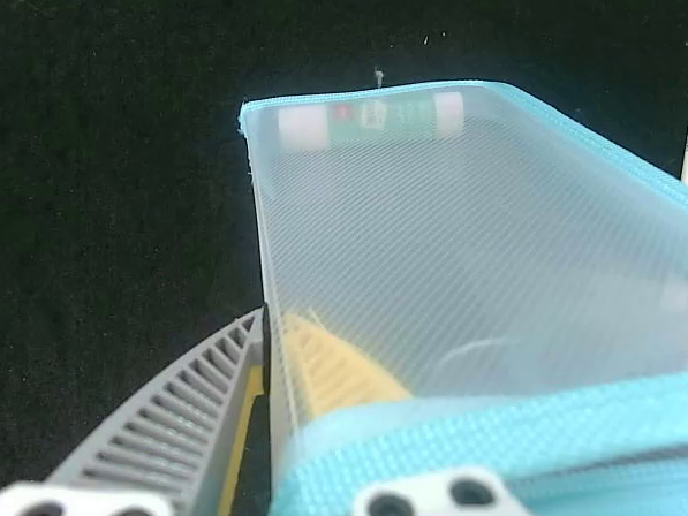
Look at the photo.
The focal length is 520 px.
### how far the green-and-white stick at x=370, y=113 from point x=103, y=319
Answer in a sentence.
The actual distance between the green-and-white stick at x=370, y=113 and point x=103, y=319 is close to 14.9 centimeters.

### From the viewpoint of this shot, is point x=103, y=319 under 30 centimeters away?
yes

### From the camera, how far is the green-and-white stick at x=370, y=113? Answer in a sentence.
The green-and-white stick at x=370, y=113 has a depth from the camera of 23.6 centimeters.

